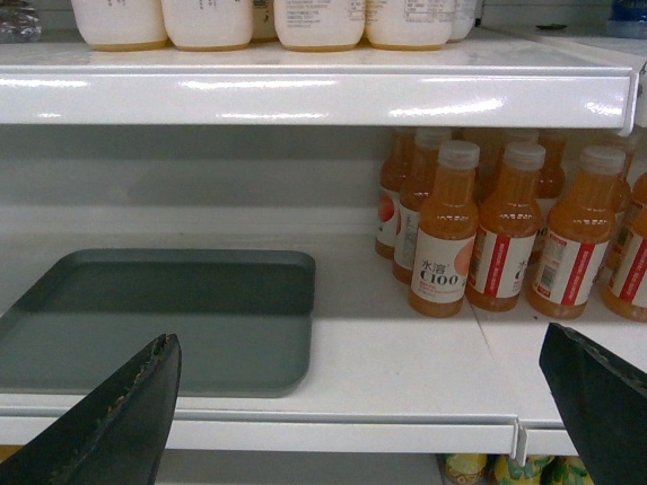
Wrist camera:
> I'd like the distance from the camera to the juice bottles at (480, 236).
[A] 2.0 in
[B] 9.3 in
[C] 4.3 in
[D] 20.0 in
D
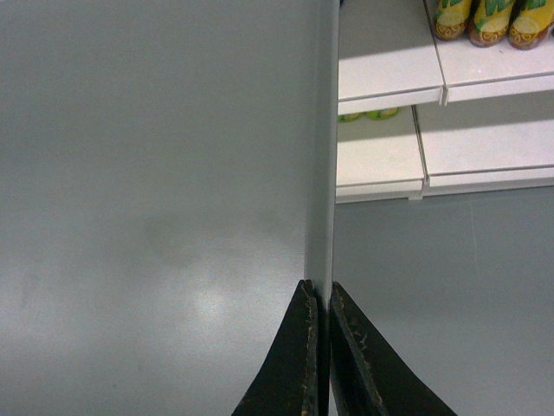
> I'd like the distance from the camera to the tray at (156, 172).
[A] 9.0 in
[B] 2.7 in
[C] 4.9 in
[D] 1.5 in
C
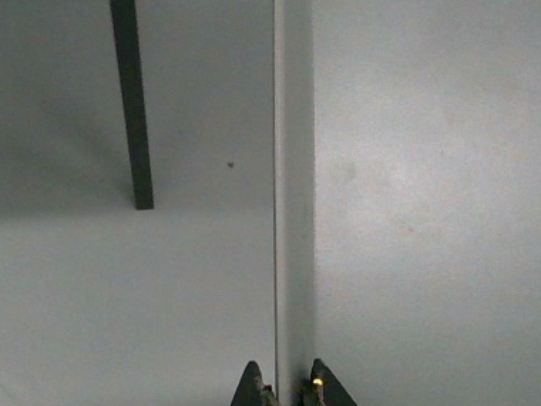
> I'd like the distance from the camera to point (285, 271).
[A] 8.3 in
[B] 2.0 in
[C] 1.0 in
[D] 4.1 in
D
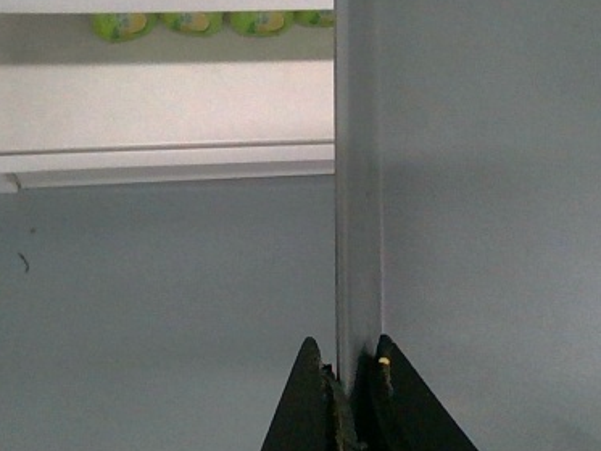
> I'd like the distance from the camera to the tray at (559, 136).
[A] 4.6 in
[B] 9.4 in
A
